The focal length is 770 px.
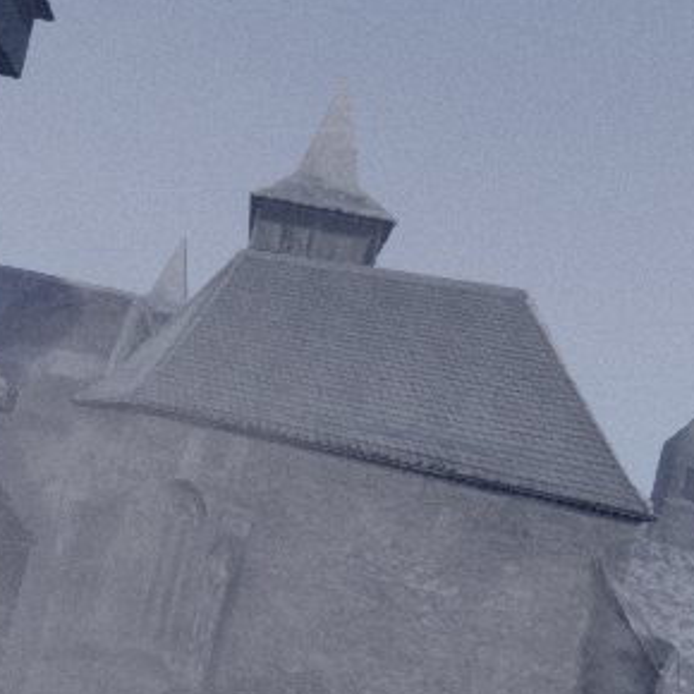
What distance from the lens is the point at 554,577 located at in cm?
1453

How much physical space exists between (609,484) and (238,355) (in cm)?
780

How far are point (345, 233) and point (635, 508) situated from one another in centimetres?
1301

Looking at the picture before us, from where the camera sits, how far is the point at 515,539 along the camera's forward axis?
14718mm

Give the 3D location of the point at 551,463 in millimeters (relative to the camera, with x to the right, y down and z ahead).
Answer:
(3737, 2326, 15345)

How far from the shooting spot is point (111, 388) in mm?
17116

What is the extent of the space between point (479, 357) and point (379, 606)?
5.86 meters

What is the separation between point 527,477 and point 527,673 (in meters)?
3.60

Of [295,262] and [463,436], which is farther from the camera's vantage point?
[295,262]

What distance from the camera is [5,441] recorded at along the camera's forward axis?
65.7ft

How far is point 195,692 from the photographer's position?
1323 centimetres

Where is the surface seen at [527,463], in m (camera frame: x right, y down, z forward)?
(3.30, 2.32, 15.29)

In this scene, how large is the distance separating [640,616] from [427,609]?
3.58m

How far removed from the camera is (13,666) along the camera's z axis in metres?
16.0

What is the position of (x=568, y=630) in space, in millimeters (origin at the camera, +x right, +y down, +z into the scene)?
(3945, 5238, 14292)

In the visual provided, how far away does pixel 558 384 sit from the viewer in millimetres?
17015

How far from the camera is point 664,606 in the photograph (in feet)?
93.7

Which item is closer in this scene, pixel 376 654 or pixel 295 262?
pixel 376 654

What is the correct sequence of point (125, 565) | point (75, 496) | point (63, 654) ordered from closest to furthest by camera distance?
point (63, 654) → point (125, 565) → point (75, 496)

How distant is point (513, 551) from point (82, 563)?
8345mm

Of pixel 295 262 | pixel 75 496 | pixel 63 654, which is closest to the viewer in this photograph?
pixel 63 654

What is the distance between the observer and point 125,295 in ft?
81.0

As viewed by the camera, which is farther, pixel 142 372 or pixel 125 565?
pixel 142 372
